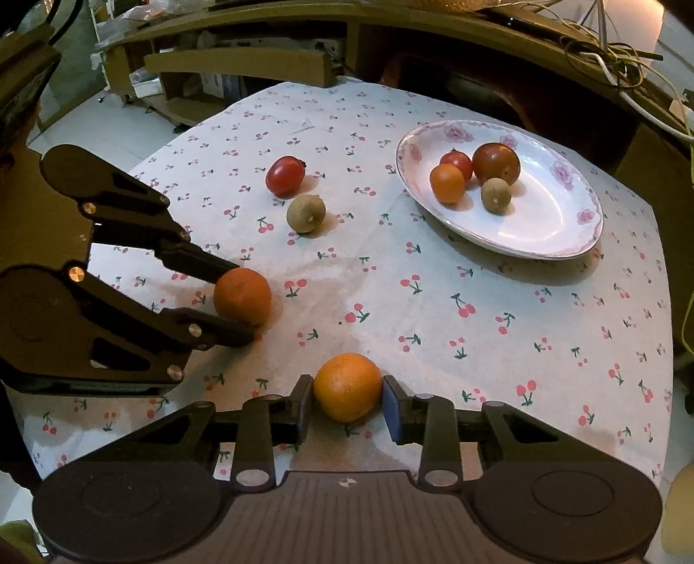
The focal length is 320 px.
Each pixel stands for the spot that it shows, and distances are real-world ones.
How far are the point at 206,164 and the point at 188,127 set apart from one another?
786 mm

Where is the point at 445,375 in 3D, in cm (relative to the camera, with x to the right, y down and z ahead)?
(5.3, 3.9, 17.0)

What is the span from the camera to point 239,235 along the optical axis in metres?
0.232

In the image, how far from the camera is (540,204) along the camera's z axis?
9.33 inches

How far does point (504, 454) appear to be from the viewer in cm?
5.8

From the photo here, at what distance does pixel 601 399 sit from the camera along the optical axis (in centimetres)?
15.1

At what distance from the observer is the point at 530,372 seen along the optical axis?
16.7 centimetres

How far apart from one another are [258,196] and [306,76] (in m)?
0.282

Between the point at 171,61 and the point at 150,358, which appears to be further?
the point at 171,61

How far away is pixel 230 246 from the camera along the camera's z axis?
0.226m

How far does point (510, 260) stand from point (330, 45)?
42.5 centimetres

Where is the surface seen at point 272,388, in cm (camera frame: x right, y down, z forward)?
(-4.2, 4.5, 16.9)

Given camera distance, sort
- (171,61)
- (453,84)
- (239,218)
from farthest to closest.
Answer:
(171,61)
(453,84)
(239,218)

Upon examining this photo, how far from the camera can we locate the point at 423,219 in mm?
234

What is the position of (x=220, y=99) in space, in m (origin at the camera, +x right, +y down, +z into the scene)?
(-0.349, -0.558, 0.689)

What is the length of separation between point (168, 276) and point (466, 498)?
0.767 feet

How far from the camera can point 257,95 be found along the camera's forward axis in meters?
0.379

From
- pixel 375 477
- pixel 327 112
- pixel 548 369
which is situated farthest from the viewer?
pixel 327 112

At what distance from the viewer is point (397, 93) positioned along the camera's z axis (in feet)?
1.222

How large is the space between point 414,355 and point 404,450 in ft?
0.175

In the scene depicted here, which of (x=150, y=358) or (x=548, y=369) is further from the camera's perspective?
(x=548, y=369)

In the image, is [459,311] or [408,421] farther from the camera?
[459,311]

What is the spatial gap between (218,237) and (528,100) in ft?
1.405
